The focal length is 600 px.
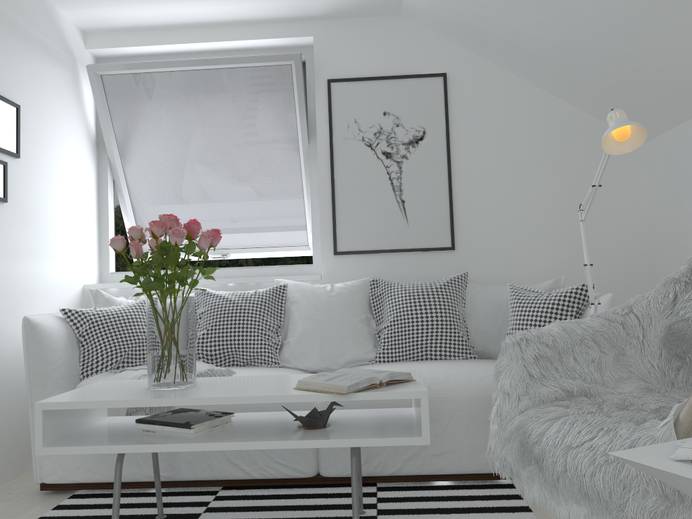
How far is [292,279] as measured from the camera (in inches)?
139

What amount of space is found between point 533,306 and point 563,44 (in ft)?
4.42

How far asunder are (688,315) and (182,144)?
3.04 meters

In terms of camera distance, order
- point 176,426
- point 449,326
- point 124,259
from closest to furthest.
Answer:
1. point 176,426
2. point 449,326
3. point 124,259

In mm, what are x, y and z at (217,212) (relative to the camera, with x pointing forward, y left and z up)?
(4038, 863, 316)

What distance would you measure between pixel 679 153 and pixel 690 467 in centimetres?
267

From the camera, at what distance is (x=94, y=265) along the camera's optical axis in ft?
12.3

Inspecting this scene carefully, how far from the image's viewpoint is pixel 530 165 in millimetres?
3573

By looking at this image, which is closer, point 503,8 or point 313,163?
point 503,8

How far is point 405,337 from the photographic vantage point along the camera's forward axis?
294 cm

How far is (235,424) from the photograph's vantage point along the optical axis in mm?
2068

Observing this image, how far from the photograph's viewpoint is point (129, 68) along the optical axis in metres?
3.59

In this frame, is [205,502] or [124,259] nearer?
[205,502]

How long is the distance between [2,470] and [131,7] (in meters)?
2.53

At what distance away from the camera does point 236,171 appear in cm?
391

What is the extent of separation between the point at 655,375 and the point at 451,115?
2.19 meters

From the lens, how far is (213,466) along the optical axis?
98.3 inches

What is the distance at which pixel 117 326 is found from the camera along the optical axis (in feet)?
9.52

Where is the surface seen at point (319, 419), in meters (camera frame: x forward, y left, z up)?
(1.97, 0.09, -0.53)

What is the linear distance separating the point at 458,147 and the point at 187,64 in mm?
1694

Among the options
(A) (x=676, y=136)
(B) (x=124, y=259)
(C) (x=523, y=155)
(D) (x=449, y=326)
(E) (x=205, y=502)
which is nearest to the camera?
(E) (x=205, y=502)

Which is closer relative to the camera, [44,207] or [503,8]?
[503,8]

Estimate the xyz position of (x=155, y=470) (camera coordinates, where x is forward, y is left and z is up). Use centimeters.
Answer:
(220, 70, -78)
